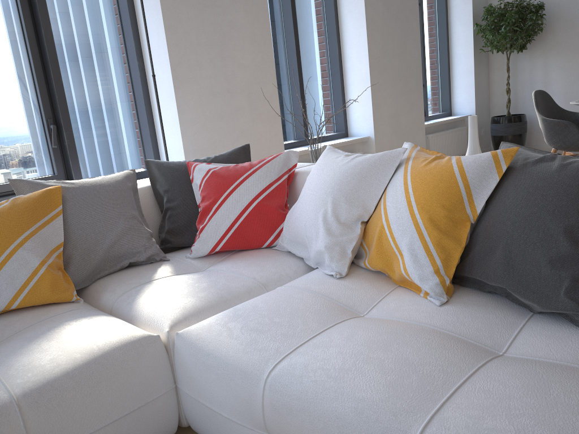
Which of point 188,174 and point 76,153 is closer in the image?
point 188,174

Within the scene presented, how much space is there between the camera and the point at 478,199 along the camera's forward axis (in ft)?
4.84

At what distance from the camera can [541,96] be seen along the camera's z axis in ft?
14.9

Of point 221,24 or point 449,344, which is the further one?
point 221,24

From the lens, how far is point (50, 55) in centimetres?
325

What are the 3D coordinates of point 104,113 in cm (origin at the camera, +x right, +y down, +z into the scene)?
(-135, -75, 365)

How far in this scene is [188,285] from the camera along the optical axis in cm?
180

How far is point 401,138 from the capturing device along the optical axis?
218 inches

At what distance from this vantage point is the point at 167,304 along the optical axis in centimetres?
166

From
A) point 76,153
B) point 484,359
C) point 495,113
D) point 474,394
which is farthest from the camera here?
point 495,113

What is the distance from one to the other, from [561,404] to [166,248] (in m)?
1.77

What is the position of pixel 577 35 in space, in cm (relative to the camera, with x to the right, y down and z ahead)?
(349, -220, 607)

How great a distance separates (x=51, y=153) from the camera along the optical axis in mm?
3391

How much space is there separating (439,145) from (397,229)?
496cm

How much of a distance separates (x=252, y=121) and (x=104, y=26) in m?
1.27

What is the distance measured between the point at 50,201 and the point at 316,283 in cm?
109

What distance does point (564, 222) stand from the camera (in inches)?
48.9

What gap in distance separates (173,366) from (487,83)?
6615 mm

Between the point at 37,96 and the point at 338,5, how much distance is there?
10.3ft

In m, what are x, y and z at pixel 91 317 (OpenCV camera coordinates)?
(-0.64, 0.33, 1.62)

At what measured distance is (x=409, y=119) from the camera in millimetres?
5629

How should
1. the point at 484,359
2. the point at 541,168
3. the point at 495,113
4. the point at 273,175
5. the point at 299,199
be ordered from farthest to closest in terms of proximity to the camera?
1. the point at 495,113
2. the point at 273,175
3. the point at 299,199
4. the point at 541,168
5. the point at 484,359

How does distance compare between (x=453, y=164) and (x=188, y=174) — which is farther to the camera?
(x=188, y=174)
